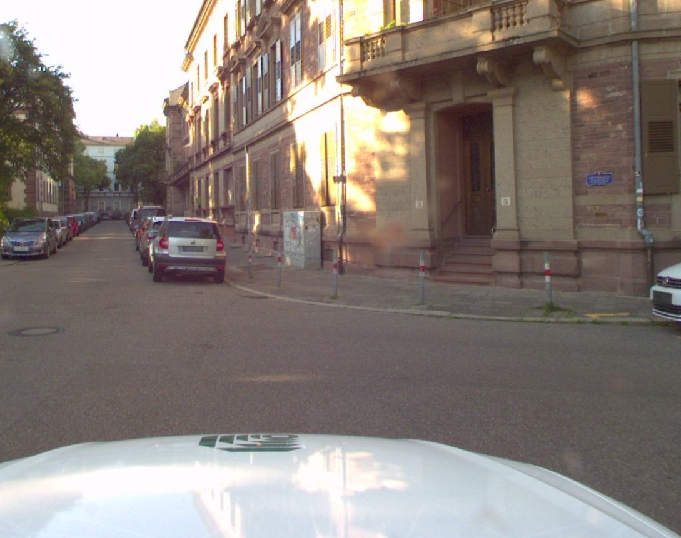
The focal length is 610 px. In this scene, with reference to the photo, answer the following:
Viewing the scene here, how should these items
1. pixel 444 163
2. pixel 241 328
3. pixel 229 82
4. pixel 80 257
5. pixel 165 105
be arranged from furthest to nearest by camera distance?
pixel 165 105
pixel 229 82
pixel 80 257
pixel 444 163
pixel 241 328

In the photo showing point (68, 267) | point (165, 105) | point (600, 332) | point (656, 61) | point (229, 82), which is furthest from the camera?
point (165, 105)

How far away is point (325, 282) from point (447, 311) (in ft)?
13.7

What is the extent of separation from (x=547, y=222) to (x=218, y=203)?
24.2 m

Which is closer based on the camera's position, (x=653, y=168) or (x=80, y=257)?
(x=653, y=168)

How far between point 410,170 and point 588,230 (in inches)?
152

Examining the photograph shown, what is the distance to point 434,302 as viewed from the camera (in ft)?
37.5

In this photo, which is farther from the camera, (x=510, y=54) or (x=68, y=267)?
(x=68, y=267)

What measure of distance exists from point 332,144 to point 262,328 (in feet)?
30.3

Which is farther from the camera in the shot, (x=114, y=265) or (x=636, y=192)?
(x=114, y=265)

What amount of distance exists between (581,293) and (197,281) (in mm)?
8573

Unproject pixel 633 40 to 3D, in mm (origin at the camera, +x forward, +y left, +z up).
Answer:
(11583, -5165, 4108)

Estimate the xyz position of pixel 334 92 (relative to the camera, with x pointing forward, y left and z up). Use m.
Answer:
(15.56, 0.21, 4.52)

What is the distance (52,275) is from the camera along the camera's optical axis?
15.7 meters

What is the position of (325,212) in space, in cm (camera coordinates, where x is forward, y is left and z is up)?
(1721, 51, 159)

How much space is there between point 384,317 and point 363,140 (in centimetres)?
659

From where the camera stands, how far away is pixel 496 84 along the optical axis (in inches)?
499

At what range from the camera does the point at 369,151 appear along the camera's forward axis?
15.1 metres

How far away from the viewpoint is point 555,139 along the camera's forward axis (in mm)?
12453

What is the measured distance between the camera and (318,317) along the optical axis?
936 centimetres

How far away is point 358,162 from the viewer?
50.3 feet

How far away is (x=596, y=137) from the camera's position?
12138 mm

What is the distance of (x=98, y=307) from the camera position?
1003 centimetres
